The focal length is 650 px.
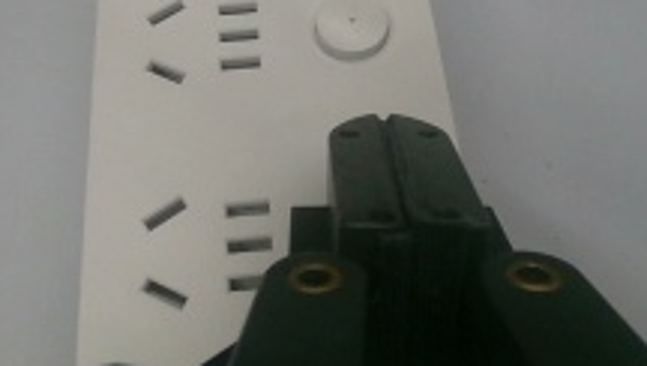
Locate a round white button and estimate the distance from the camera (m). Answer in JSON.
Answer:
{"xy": [351, 25], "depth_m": 0.125}

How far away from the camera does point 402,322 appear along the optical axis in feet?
0.255

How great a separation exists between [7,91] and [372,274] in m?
0.118

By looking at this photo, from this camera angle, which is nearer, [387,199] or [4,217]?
[387,199]

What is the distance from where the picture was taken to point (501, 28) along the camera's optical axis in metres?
0.164

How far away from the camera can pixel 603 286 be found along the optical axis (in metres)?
0.142

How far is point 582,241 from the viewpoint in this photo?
0.145m

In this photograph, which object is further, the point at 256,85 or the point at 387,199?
the point at 256,85

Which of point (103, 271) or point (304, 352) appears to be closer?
point (304, 352)

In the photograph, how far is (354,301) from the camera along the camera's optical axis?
0.226ft

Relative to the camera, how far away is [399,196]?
8.1 cm

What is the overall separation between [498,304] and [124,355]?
5.6 cm

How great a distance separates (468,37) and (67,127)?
0.101 m

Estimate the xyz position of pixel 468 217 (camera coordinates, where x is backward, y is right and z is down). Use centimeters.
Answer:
(-7.6, 1.7, 0.4)

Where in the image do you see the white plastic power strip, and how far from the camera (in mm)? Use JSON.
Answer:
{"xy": [256, 73], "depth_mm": 122}

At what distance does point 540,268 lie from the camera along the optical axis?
0.243 feet

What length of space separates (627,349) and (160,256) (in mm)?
73

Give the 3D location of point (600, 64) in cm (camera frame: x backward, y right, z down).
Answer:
(-16.1, 6.9, -3.0)

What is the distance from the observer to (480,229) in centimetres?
7.5
